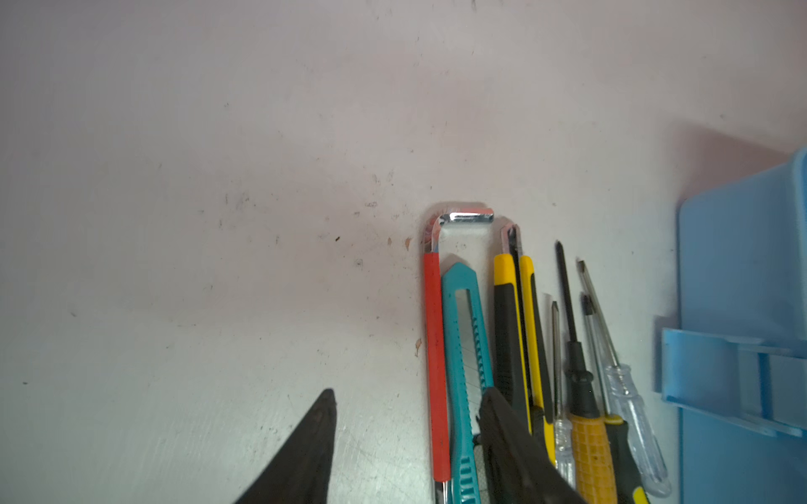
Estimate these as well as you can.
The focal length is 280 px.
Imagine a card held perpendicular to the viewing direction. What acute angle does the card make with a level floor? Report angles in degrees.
12 degrees.
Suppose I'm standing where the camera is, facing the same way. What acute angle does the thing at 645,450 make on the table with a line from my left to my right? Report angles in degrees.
77 degrees.
